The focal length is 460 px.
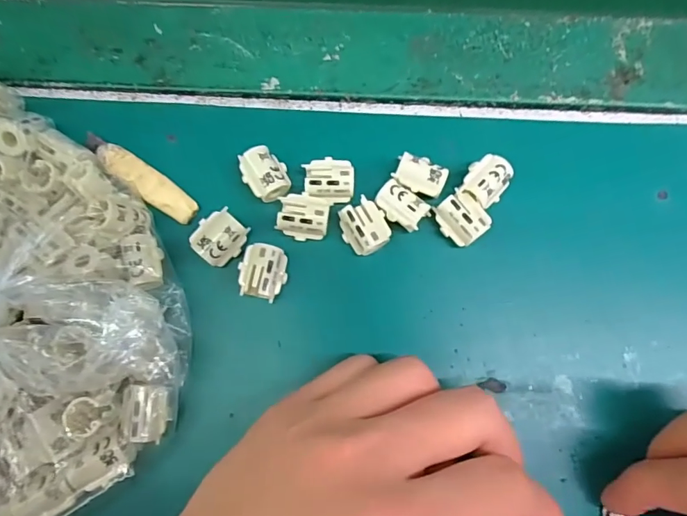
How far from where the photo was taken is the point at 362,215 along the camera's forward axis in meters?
0.198

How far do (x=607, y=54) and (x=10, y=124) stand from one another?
0.273 meters

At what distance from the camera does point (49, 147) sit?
0.196 metres

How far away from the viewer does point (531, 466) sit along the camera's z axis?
7.42 inches

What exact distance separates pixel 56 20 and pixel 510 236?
242 millimetres

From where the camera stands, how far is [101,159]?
0.208 meters

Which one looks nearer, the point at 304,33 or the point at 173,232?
the point at 173,232

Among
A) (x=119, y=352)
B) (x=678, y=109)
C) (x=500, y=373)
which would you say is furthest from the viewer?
(x=678, y=109)

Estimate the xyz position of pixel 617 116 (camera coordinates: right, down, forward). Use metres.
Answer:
(0.131, -0.068, 0.221)

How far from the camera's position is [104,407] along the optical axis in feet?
0.582

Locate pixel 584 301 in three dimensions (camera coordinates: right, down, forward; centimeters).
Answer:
(10.6, 1.9, 20.4)

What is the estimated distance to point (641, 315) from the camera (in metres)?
0.204

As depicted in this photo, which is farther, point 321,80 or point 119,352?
point 321,80

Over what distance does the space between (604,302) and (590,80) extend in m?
0.107

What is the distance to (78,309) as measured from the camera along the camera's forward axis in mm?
176

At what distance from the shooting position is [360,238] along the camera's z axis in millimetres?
198

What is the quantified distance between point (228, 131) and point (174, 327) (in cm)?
9.3

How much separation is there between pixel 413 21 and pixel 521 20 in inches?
2.11

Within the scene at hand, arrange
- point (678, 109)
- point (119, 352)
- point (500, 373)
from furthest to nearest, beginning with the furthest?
point (678, 109) > point (500, 373) > point (119, 352)

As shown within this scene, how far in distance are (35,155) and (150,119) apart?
0.165 feet

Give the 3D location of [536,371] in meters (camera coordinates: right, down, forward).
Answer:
(0.083, 0.049, 0.199)

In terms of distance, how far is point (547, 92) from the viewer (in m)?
0.222

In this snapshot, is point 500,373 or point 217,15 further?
point 217,15
